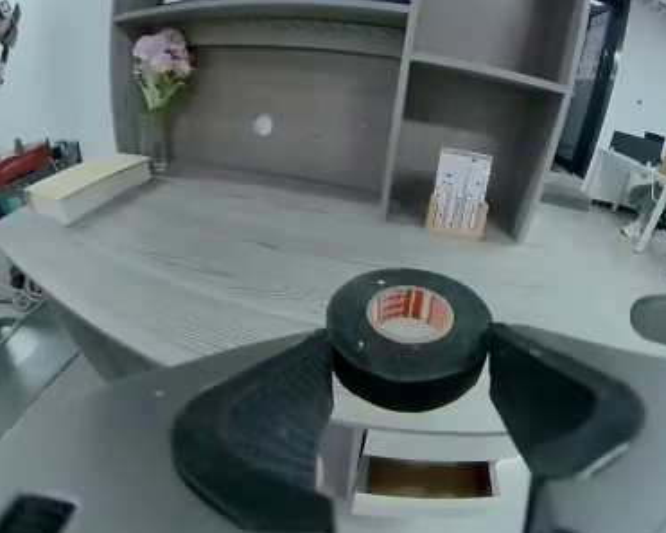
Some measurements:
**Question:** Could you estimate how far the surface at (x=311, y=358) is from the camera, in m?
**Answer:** 0.086 m

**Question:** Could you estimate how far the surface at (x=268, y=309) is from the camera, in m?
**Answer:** 0.295 m

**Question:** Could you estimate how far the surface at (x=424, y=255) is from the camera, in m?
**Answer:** 0.376 m

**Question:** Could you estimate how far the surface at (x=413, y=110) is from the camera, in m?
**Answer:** 0.433 m

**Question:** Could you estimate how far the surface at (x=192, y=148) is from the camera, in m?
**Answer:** 0.622 m

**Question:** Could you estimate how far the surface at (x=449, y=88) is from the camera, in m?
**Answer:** 0.389 m

